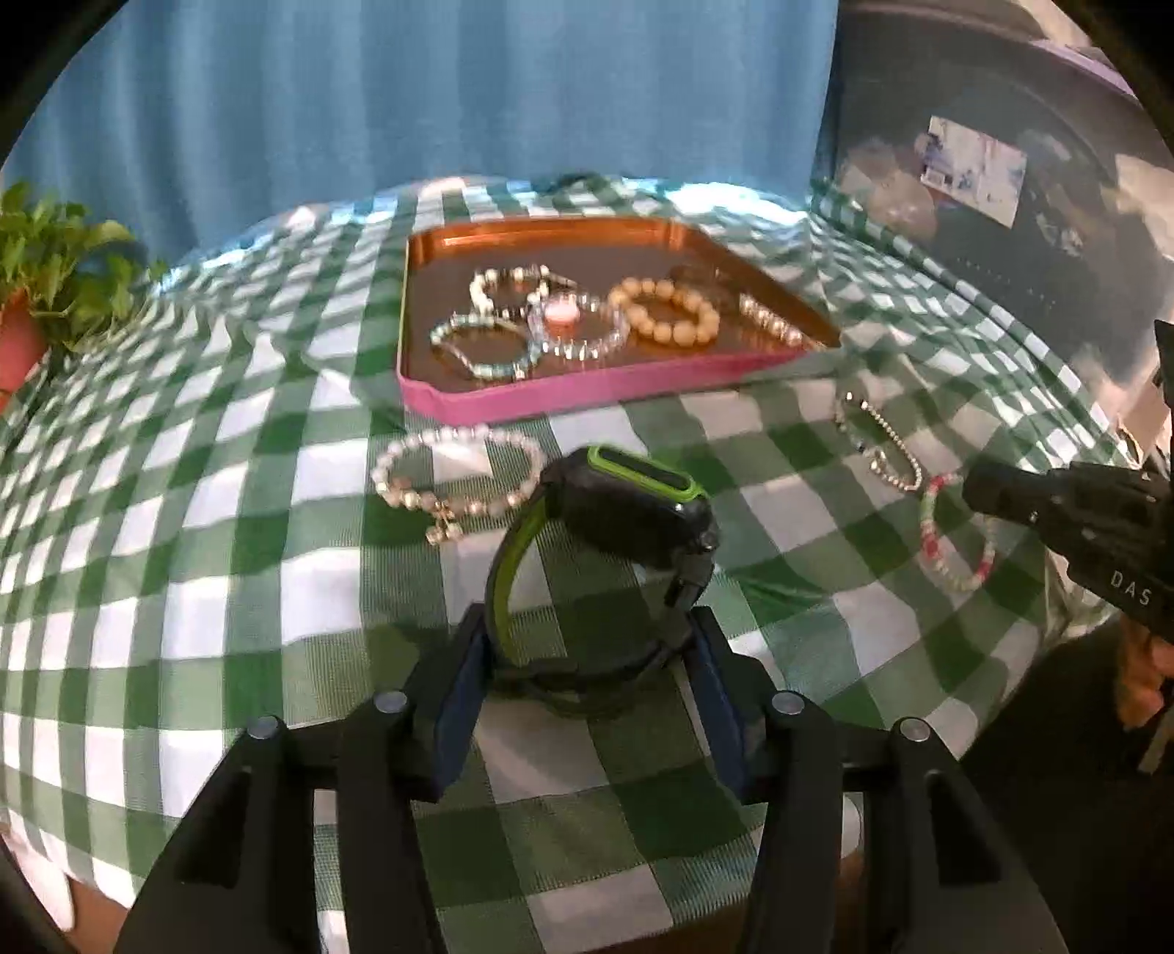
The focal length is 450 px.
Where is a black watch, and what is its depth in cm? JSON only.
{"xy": [642, 511], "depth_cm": 11.7}
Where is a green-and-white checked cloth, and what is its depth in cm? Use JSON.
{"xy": [205, 564], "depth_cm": 12.5}
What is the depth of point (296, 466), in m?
0.159
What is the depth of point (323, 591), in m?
0.126
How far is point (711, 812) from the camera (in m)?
0.092
